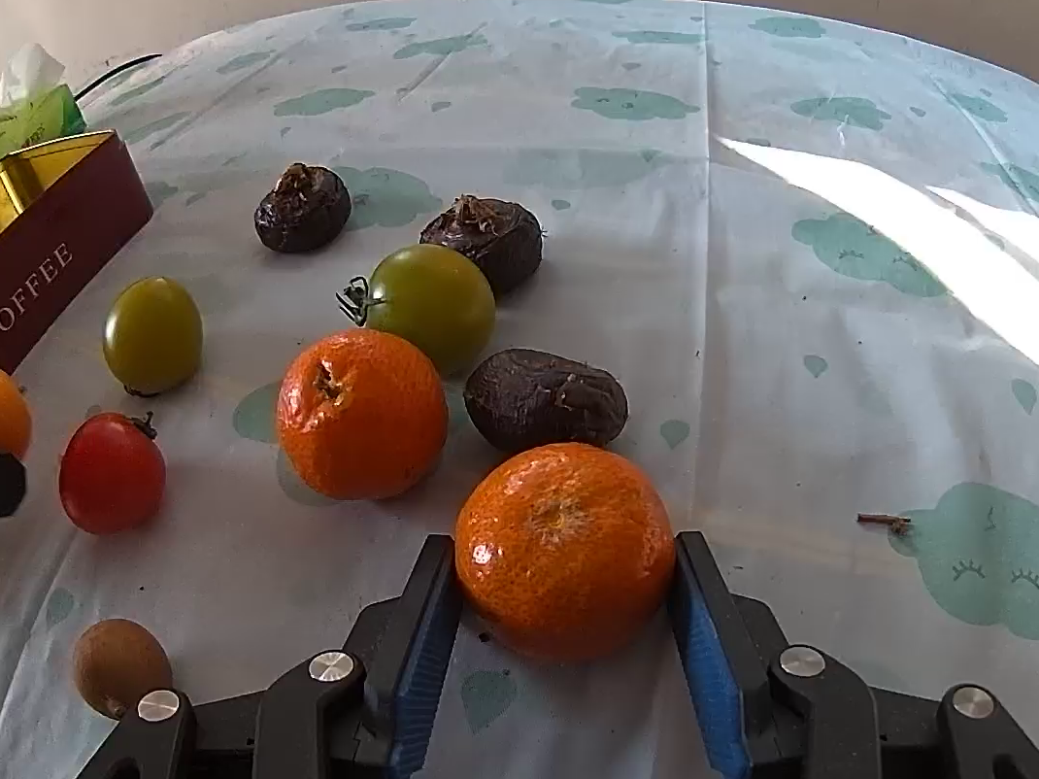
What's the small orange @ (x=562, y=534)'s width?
The breadth of the small orange @ (x=562, y=534) is about 3.9 cm.
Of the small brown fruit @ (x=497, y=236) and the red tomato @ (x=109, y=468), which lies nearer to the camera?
Looking at the small brown fruit @ (x=497, y=236) and the red tomato @ (x=109, y=468), what sits nearer the lens is the red tomato.
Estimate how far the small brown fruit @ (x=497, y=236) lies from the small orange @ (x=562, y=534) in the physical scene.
The straight-line distance between the small orange @ (x=562, y=534) and the small brown fruit @ (x=497, y=236) is 10.3 cm.
